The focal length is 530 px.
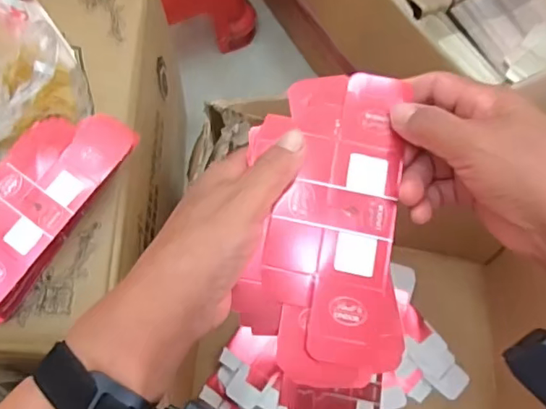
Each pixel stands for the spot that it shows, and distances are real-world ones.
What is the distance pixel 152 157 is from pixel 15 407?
0.359 m

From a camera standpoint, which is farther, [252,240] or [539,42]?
[539,42]

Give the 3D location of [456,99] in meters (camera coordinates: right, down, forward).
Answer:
(0.112, -0.064, 0.333)

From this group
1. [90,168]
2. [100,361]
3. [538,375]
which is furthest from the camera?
[90,168]

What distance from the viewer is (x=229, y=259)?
11.13 inches

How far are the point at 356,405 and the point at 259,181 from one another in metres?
0.499

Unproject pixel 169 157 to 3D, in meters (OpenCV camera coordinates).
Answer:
(-0.127, -0.057, 0.648)

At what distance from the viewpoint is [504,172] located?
29.2cm

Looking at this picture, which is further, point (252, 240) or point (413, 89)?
point (413, 89)

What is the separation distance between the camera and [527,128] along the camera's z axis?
0.291 metres

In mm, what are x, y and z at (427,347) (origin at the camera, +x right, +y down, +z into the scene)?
(211, 196, 744)

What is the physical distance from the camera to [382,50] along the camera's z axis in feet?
2.238

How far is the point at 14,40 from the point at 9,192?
0.144 m

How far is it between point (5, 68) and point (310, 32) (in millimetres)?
513

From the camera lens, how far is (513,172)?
289 mm

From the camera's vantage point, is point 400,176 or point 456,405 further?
point 456,405

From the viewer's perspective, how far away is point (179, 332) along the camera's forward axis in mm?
274

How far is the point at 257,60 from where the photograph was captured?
3.085 feet

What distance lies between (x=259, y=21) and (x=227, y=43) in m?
0.103

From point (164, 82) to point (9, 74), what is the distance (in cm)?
20.6

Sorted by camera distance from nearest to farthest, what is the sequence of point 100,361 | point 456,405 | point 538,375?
1. point 100,361
2. point 538,375
3. point 456,405

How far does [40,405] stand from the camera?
23.6cm

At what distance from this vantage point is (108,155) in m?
0.469
